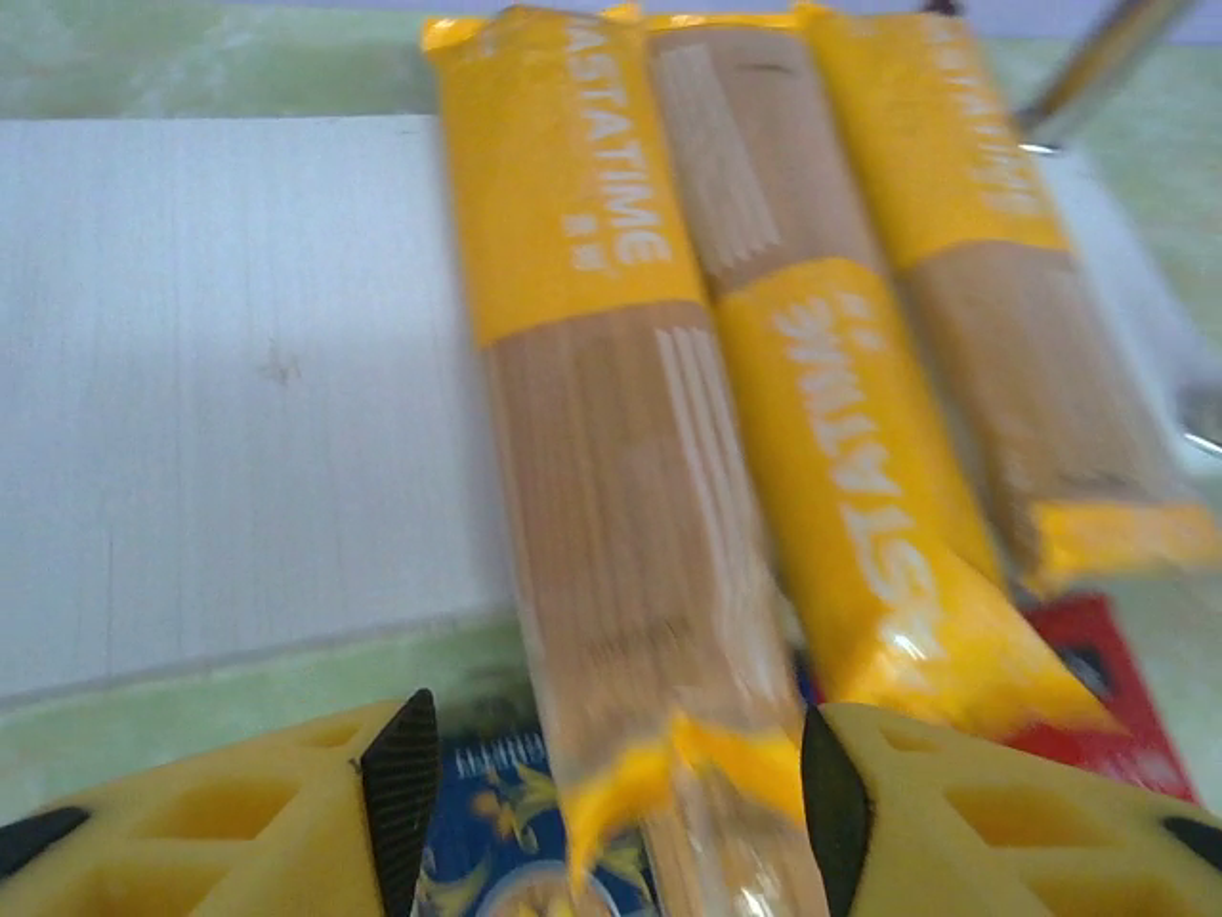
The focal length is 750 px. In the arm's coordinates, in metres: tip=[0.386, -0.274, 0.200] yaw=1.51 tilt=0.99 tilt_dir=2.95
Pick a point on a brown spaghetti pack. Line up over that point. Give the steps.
Brown spaghetti pack: pixel (659, 660)
Going straight down, the gripper lands at: (515, 777)
Error right in the image ≈ 0.030 m
Error up in the image ≈ 0.026 m
Image right, in the arm's axes = (cos(yaw), sin(yaw)) = (cos(1.51), sin(1.51)) = (0.061, 0.998)
Image up, in the arm's axes = (-sin(yaw), cos(yaw)) = (-0.998, 0.061)
Move = error right * image right + error up * image up = 0.030 * (0.061, 0.998) + 0.026 * (-0.998, 0.061) = (-0.024, 0.032) m
Target = tip + move = (0.386, -0.274) + (-0.024, 0.032) = (0.362, -0.242) m
Distance to move = sqrt((-0.024)^2 + 0.032^2) = 0.040 m
Lined up to begin with (within 0.02 m)? 0.040 >= 0.02, so no
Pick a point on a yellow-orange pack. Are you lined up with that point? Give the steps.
Yellow-orange pack: pixel (1093, 497)
Going straight down, the gripper lands at: (515, 777)
Error right in the image ≈ 0.175 m
Error up in the image ≈ 0.085 m
Image right, in the arm's axes = (cos(yaw), sin(yaw)) = (cos(1.51), sin(1.51)) = (0.061, 0.998)
Image up, in the arm's axes = (-sin(yaw), cos(yaw)) = (-0.998, 0.061)
Move = error right * image right + error up * image up = 0.175 * (0.061, 0.998) + 0.085 * (-0.998, 0.061) = (-0.074, 0.180) m
Target = tip + move = (0.386, -0.274) + (-0.074, 0.180) = (0.312, -0.094) m
Distance to move = sqrt((-0.074)^2 + 0.180^2) = 0.195 m
Lined up (within 0.02 m)? 0.195 >= 0.02, so no
